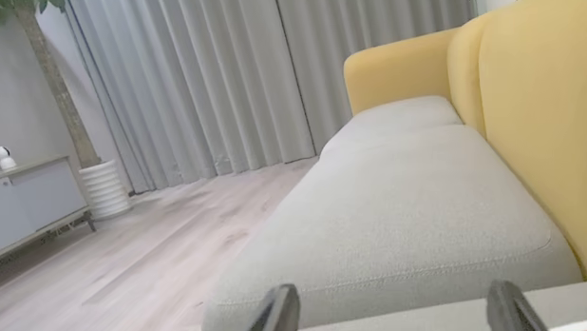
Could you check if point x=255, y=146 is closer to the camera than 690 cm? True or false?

True.

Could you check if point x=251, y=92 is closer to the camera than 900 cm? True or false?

True.

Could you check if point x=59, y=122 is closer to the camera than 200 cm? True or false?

False.

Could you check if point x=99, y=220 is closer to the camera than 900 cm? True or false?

True.

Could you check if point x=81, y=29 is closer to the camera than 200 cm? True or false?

False.

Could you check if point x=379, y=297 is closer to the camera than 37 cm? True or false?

False.

